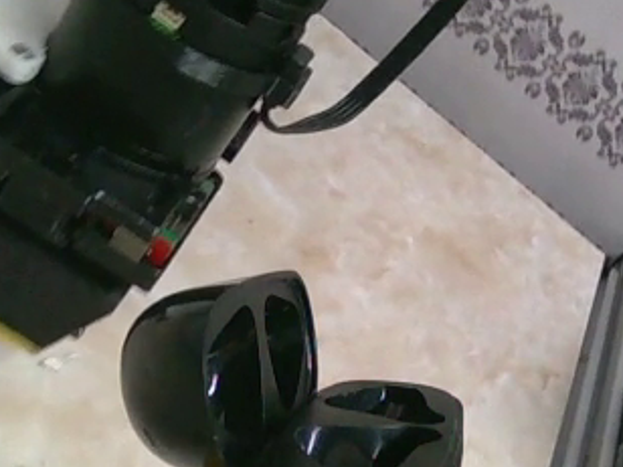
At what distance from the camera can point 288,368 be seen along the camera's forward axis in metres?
0.099

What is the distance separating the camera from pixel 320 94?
579 mm

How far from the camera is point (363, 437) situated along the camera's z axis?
88mm

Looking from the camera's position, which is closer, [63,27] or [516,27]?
[63,27]

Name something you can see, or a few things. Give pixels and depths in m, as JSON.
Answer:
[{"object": "black charging case", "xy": [363, 441], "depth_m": 0.088}, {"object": "lid", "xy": [215, 375], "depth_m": 0.082}]

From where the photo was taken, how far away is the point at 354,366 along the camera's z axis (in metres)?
0.398

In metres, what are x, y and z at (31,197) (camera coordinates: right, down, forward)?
(-0.069, -0.009, 0.200)

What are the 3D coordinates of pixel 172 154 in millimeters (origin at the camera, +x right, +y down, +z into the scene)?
(-37, -21, 216)

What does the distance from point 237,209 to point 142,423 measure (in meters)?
0.356

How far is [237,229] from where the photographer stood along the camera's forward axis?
16.73 inches

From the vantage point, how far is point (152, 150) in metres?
0.214

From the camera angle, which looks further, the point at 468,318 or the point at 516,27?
the point at 516,27

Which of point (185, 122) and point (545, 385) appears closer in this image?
point (185, 122)

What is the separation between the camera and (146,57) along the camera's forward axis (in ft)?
0.656

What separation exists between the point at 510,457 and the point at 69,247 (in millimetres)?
278

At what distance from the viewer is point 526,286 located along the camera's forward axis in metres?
0.549

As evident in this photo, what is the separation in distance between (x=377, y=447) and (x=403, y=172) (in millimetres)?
486

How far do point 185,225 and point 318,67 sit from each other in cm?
40.6
